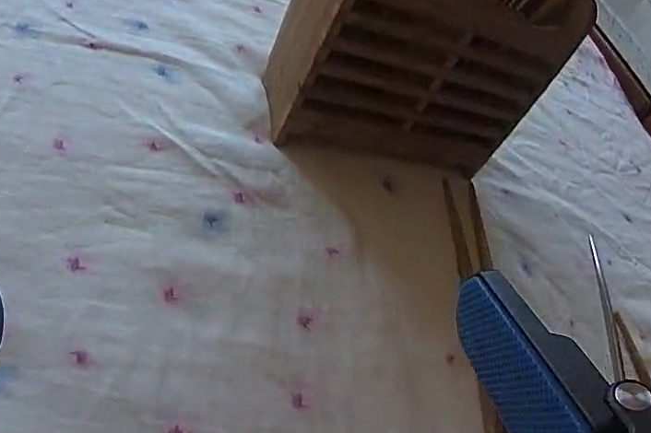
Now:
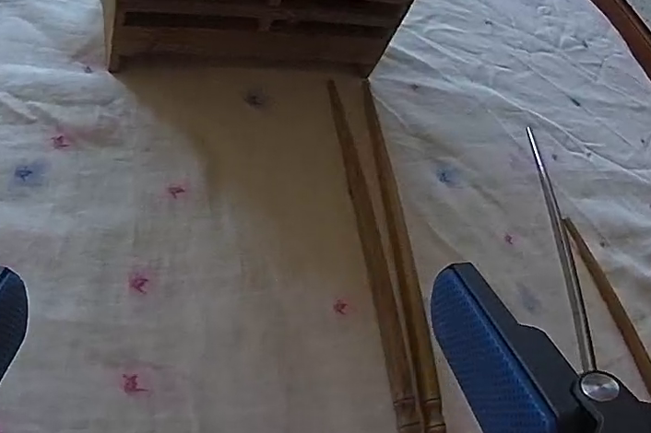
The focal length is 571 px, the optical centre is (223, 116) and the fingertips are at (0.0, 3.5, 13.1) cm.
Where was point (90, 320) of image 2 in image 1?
[268, 346]
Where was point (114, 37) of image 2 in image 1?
[289, 116]
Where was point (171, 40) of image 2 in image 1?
[331, 126]
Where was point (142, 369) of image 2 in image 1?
[306, 390]
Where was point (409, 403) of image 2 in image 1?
out of view
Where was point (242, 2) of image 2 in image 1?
[395, 104]
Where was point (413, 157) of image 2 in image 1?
[504, 248]
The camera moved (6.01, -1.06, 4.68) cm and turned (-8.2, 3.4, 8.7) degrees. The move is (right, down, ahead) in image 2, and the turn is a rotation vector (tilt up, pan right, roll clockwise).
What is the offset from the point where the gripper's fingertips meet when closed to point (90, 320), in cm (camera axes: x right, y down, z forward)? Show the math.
Match in image 1: (268, 346)
Lens distortion: too large to triangulate
Estimated depth ≈ 17.8 cm
Right of the camera ≈ -4.4 cm
Down from the camera ≈ 6.8 cm
From the fingertips = (right, down, depth) - fingertips = (-4.4, 6.8, 17.8) - (0.0, 3.5, 13.1) = (-4.4, 3.3, 4.7) cm
Between the fingers? no
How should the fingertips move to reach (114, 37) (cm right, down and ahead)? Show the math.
Match in image 1: (289, 116)
Lens distortion: small
Corrected for the turn = (289, 116) rotated by (8.2, -3.4, -8.7) degrees = (248, 27)
Parallax in x = 248 - 114 = 134 px
Pixels from centre = 248 - 223 = 25 px
Depth = (focal length * move right - pixels from centre * move ahead) / parallax = (571 * 6.01 - 25 * 4.68) / 134 = (3431.71 - 117) / 134 = 3314.71 / 134 = 24.7 cm
Right of the camera = (x - centre x) * depth / focal length = (114 - 223) * 24.7 / 571 = -4.7 cm
Down from the camera = (y - centre y) * depth / focal length = (37 - 116) * 24.7 / 571 = -3.4 cm
From the fingertips = (right, down, depth) - fingertips = (-4.7, -3.4, 24.7) - (0.0, 3.5, 13.1) = (-4.7, -6.9, 11.6) cm
Between the fingers? no
